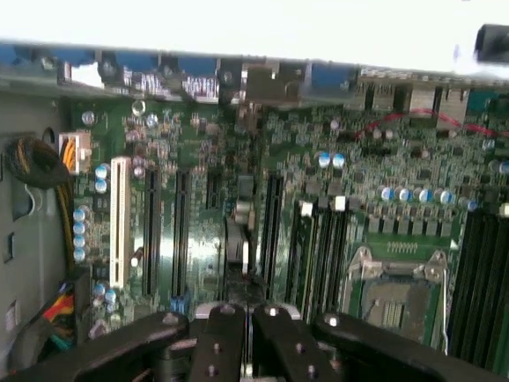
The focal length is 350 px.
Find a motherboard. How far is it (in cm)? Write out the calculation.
Location: (351, 199)
Edges: (75, 204), (467, 217)
Span in pixels = sqrt((467 - 75)^2 + (217 - 204)^2) = 392 px
Physical span: about 27.5 cm
Depth = focal length * physical span / span in pixels = 350 * 27.5 / 392 = 24.6 cm
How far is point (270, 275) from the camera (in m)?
0.244
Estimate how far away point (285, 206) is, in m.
0.239
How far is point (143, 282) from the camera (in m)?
0.243
